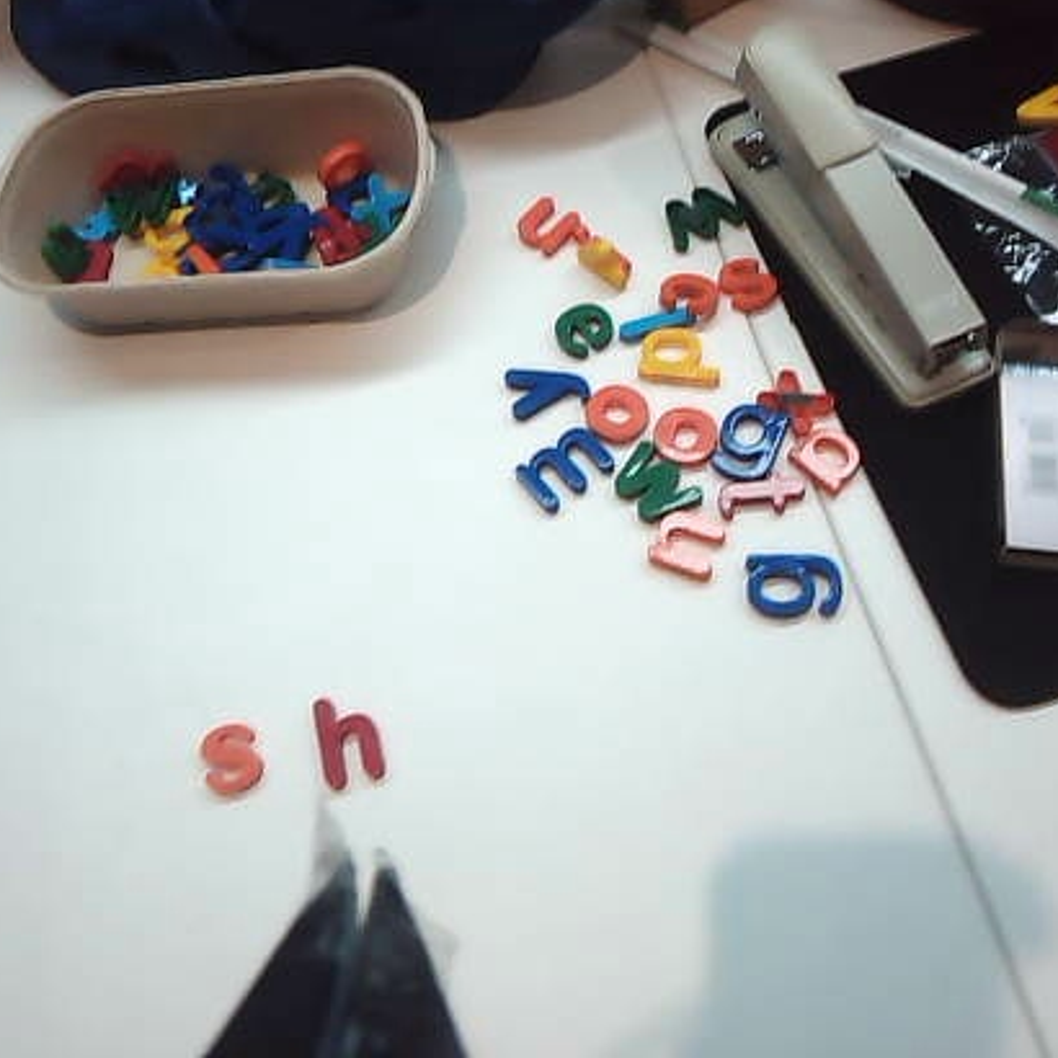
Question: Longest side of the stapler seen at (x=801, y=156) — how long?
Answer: Approx. 15.0 cm

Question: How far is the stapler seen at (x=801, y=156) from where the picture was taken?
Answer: Approx. 44.7 cm

